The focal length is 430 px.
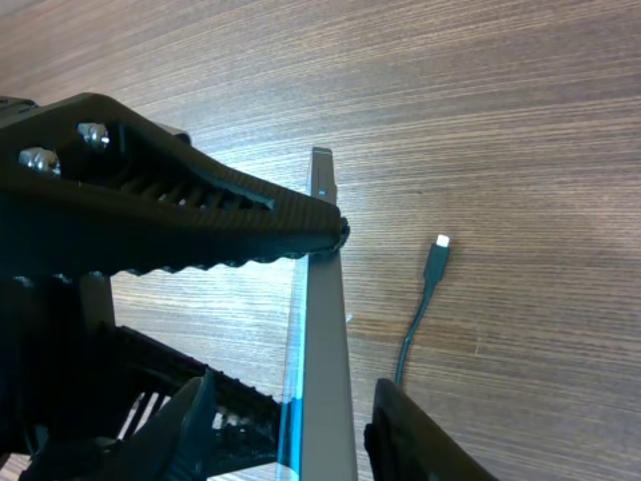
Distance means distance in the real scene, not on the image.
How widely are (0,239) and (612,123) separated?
0.308m

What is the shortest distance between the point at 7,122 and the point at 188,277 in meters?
0.306

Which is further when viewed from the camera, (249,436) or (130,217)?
(249,436)

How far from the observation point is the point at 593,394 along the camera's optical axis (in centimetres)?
25.1

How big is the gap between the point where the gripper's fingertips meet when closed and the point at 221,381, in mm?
60

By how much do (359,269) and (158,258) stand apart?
0.240m

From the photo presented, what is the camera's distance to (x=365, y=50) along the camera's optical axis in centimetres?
34.0

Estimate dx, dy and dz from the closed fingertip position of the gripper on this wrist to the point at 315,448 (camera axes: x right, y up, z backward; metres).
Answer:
(0.006, 0.002, 0.027)

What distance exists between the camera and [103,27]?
0.482m

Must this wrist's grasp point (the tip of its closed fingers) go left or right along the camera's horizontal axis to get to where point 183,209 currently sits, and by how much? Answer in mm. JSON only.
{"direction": "left", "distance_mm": 21}

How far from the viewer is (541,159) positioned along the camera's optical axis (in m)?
0.279

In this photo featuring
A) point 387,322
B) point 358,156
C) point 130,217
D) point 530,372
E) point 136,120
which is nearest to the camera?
point 130,217

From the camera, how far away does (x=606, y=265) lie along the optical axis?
25.7cm

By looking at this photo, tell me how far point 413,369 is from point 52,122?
0.258 metres

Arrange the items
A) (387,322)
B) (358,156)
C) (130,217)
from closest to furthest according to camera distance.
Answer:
(130,217) < (387,322) < (358,156)

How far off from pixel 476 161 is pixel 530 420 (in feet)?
0.534

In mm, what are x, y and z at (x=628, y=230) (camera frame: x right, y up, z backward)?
(174, 6, -255)

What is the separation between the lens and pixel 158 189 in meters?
0.103

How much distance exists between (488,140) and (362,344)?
0.161m

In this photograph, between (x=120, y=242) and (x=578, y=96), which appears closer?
(x=120, y=242)

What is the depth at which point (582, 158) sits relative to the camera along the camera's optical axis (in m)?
0.270

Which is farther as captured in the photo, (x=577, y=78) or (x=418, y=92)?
(x=418, y=92)

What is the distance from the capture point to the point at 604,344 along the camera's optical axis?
9.92 inches

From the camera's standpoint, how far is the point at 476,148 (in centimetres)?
29.5

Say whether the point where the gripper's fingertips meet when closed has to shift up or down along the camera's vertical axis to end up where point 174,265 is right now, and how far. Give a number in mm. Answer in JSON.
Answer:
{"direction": "up", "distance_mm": 30}

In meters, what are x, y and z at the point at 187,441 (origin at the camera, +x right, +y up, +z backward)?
(-0.023, -0.034, -0.072)

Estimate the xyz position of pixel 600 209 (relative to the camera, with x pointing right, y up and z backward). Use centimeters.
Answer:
(16.3, 1.8, -26.2)
